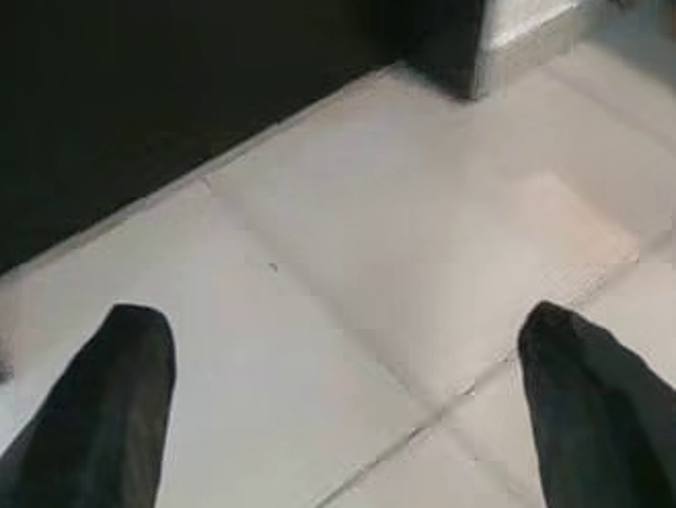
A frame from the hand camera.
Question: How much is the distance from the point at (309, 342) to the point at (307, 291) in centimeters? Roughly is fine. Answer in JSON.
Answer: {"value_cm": 7}

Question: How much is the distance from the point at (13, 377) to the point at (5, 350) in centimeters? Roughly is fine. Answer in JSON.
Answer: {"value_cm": 4}

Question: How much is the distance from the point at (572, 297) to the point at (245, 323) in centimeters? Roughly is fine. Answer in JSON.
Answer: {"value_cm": 38}

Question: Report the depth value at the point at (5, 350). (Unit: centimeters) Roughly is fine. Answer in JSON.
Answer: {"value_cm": 91}

